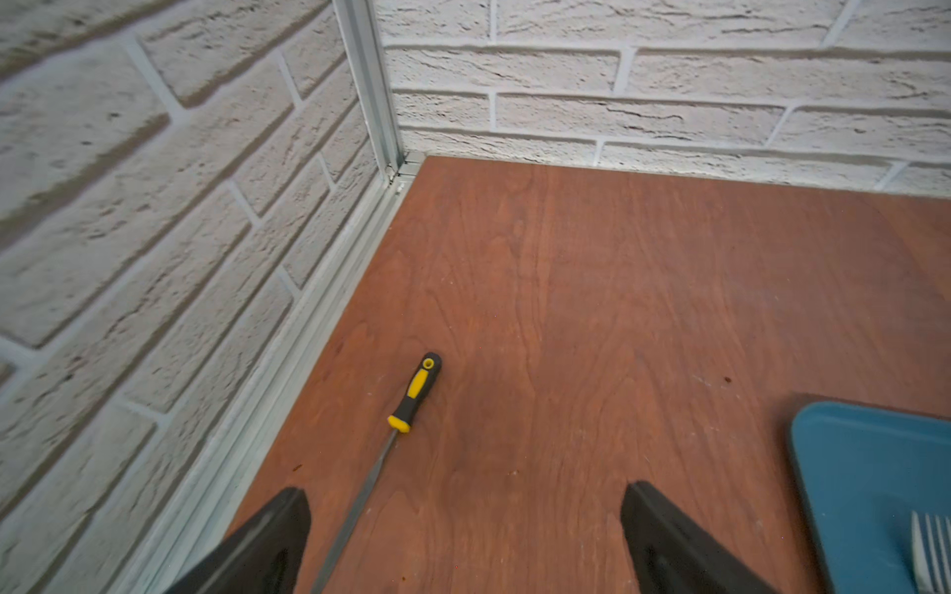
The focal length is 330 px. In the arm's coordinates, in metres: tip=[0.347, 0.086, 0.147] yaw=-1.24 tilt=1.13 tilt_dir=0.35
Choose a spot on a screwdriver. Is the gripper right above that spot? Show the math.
Screwdriver: at (427, 370)
Where the gripper would land: (480, 535)
Offset right in the image ≈ -0.038 m
Offset up in the image ≈ 0.102 m
Image right, in the arm's axes = (cos(yaw), sin(yaw)) = (cos(-1.24), sin(-1.24)) = (0.325, -0.946)
Image up, in the arm's axes = (-sin(yaw), cos(yaw)) = (0.946, 0.325)
Move = offset right · image right + offset up · image up = -0.038 · (0.325, -0.946) + 0.102 · (0.946, 0.325) = (0.084, 0.069) m
New position = tip + move = (0.347, 0.086) + (0.084, 0.069) = (0.431, 0.155) m
Distance to move = √(0.084² + 0.069²) = 0.109 m
Lined up (within 0.02 m)? 0.109 ≥ 0.02, so no
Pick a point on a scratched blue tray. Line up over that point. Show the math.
Scratched blue tray: at (857, 452)
Where the gripper would land: (480, 535)
Offset right in the image ≈ 0.249 m
Offset up in the image ≈ 0.040 m
Image right, in the arm's axes = (cos(yaw), sin(yaw)) = (cos(-1.24), sin(-1.24)) = (0.325, -0.946)
Image up, in the arm's axes = (-sin(yaw), cos(yaw)) = (0.946, 0.325)
Move = offset right · image right + offset up · image up = 0.249 · (0.325, -0.946) + 0.040 · (0.946, 0.325) = (0.119, -0.223) m
New position = tip + move = (0.347, 0.086) + (0.119, -0.223) = (0.466, -0.137) m
Distance to move = √(0.119² + (-0.223)²) = 0.253 m
Lined up before moving (within 0.02 m)? 0.253 ≥ 0.02, so no
